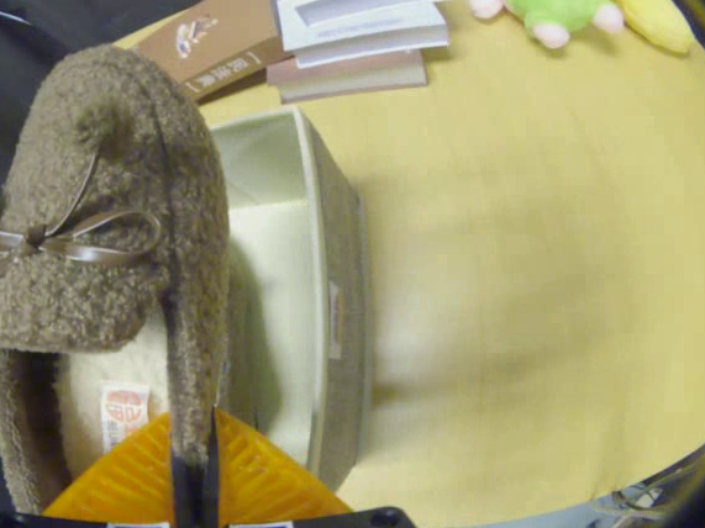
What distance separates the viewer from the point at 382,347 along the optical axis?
35.0 cm

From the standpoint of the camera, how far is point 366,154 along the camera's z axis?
0.401m

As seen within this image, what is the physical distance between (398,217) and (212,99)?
12.10 inches

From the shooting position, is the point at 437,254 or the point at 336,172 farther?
the point at 437,254

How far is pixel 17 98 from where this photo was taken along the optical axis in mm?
540

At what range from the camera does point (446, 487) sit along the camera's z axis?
30.1cm

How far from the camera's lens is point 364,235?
37.7 cm

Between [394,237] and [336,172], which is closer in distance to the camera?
[336,172]

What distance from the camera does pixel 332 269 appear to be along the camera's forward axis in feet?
0.681

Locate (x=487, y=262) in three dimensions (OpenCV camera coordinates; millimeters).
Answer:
(122, -2, 348)

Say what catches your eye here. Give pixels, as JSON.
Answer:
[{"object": "open box", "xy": [341, 294]}]

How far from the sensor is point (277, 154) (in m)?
0.286

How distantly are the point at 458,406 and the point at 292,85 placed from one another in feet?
1.319

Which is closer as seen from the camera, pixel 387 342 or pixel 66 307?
pixel 66 307

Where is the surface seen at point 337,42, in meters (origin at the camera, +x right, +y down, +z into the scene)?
(0.006, -0.252, 0.355)

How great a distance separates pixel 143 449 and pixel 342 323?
14.3 centimetres

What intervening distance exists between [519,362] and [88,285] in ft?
1.071

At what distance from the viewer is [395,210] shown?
1.246 ft
